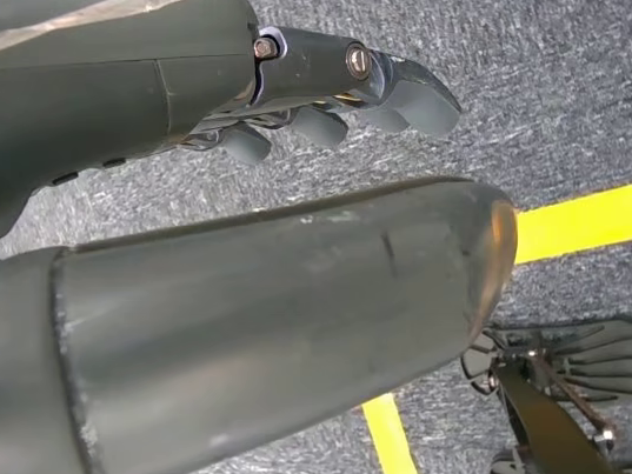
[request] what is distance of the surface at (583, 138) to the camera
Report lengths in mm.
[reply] 578 millimeters.
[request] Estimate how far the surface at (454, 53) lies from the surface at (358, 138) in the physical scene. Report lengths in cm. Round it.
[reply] 17 centimeters.
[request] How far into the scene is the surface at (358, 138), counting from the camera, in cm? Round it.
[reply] 73 centimeters.
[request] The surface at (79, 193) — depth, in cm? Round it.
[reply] 111 centimeters.
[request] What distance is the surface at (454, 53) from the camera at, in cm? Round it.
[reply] 63 centimeters.
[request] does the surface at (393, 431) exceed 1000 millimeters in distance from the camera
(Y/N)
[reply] N.
